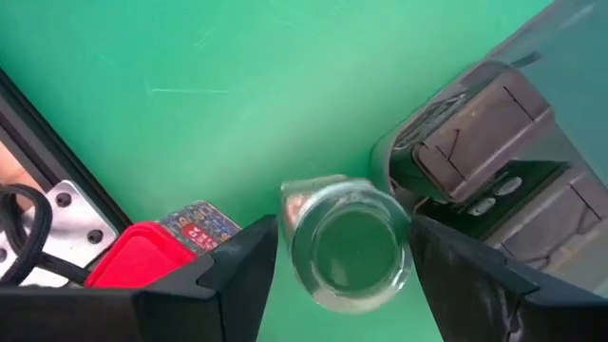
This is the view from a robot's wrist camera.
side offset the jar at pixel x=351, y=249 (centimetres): right 0.5
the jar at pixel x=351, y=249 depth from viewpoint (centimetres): 10.2
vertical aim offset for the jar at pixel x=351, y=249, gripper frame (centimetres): down 0.3
